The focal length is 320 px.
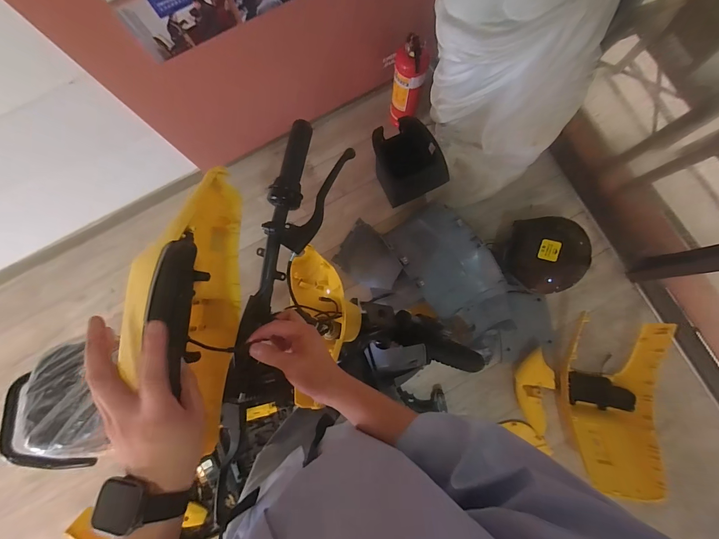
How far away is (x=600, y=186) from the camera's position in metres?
1.465

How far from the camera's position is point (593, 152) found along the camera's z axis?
55.95 inches

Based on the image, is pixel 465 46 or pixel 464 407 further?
pixel 464 407

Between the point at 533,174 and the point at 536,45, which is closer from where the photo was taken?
the point at 536,45

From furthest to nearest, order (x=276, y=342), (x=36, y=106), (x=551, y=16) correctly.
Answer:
(x=36, y=106), (x=551, y=16), (x=276, y=342)

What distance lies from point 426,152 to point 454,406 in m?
1.056

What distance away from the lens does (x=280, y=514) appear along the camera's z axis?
13.89 inches

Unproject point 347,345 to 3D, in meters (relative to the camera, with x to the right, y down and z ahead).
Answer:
(-0.040, 0.254, 1.078)

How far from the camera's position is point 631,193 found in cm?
135.1

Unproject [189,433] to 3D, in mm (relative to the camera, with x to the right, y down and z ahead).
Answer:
(-167, 162, 319)

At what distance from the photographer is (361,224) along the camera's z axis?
139.4 centimetres

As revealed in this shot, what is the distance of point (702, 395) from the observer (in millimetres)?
1450

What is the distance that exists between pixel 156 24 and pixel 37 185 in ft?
2.668

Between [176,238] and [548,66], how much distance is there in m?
0.913

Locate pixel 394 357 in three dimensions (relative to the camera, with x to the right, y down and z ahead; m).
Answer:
(0.099, 0.251, 0.922)

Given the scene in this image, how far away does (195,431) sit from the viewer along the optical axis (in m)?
0.324

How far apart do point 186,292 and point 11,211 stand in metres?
1.386

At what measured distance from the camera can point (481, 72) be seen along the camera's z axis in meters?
0.852

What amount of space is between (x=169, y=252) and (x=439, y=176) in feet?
3.469

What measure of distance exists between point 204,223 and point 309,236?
0.486 feet

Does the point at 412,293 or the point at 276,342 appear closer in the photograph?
the point at 276,342

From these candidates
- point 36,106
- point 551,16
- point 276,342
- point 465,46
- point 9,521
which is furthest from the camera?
point 9,521

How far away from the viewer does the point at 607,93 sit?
125.5 cm
